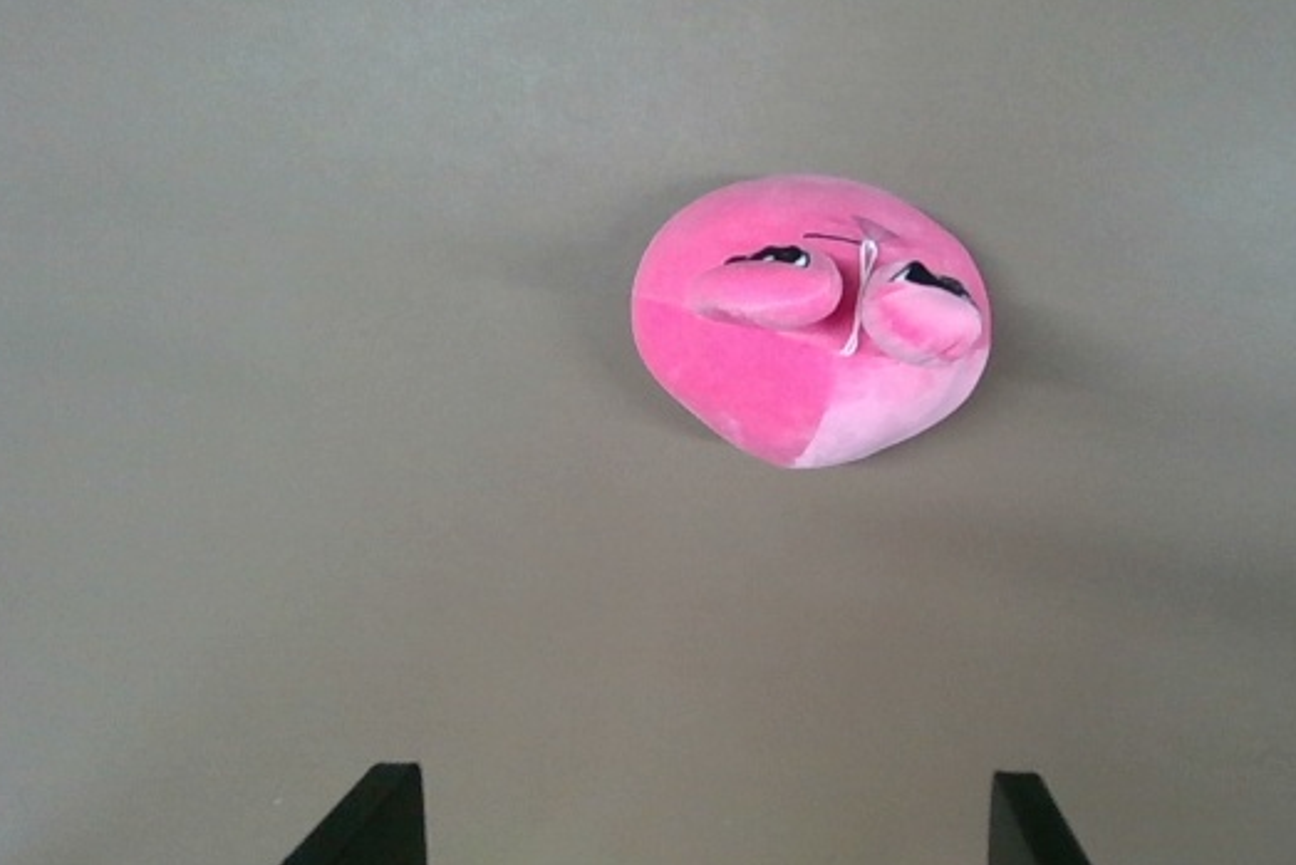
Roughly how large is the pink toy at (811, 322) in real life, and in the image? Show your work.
Real size ≈ 14.4 cm
Edges: (811, 177), (811, 467)
Size in pixels = 467 − 177 = 290 px
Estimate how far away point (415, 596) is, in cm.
63.8
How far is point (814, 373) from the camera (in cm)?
44.0
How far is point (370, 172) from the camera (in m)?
0.57
